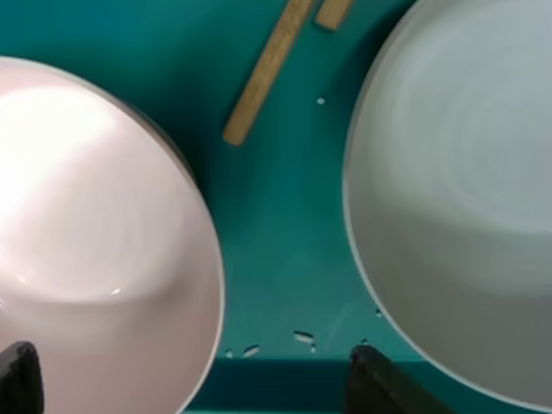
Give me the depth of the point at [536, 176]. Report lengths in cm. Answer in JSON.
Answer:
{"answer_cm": 18.4}
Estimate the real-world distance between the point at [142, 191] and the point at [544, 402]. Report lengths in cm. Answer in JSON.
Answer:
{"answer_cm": 12.6}
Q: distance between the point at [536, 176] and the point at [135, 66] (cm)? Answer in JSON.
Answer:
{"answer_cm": 12.7}
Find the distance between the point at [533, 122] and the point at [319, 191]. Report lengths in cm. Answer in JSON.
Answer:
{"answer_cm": 6.5}
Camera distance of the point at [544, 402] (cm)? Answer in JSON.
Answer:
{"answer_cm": 15.7}
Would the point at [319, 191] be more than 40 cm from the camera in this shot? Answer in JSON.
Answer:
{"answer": false}
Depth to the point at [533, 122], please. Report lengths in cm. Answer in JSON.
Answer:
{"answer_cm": 17.9}
